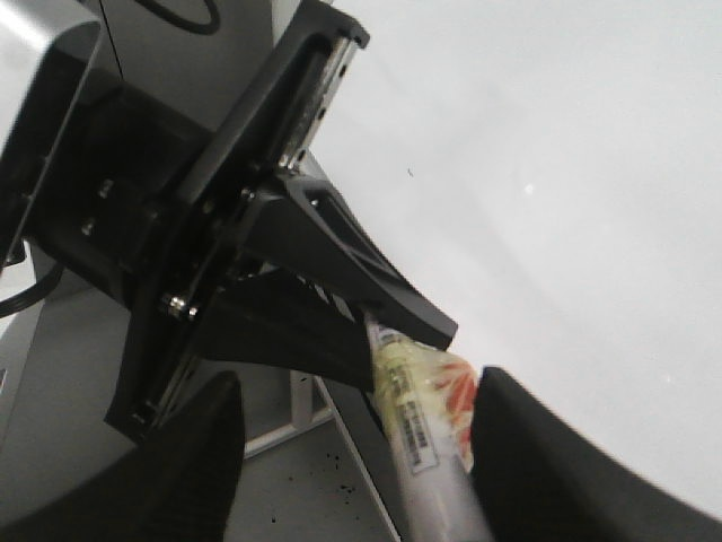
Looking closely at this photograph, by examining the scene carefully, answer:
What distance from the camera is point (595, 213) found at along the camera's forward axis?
0.844ft

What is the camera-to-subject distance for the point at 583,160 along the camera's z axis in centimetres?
26.5

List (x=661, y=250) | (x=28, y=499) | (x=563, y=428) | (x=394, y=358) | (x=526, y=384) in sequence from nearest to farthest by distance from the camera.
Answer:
(x=563, y=428) < (x=394, y=358) < (x=661, y=250) < (x=526, y=384) < (x=28, y=499)

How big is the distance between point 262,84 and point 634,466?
8.20 inches

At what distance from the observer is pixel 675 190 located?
238 mm

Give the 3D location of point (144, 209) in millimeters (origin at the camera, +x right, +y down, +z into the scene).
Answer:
(-61, -14, 153)

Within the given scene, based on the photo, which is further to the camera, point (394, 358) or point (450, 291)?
point (450, 291)

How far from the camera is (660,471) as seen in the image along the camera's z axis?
8.84 inches

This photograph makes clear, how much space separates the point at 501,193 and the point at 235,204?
0.535ft

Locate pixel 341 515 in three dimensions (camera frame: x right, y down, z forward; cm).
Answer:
(-4.8, 50.2, 109.0)

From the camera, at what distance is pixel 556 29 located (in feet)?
0.932

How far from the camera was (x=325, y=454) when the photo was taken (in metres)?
1.153

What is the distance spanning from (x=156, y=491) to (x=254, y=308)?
102 mm

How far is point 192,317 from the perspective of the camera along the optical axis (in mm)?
171

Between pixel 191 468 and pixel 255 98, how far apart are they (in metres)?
0.114

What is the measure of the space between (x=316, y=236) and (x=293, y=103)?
47mm

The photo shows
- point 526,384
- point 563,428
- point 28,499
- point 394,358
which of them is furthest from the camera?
point 28,499

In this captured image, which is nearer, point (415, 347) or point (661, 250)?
point (415, 347)

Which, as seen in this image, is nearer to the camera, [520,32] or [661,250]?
[661,250]

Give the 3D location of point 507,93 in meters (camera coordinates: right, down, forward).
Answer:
(0.076, -0.089, 0.296)

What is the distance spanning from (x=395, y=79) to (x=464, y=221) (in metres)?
0.110

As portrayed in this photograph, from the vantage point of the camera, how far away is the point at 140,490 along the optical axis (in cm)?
7.1

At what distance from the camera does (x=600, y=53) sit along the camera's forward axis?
0.879 feet
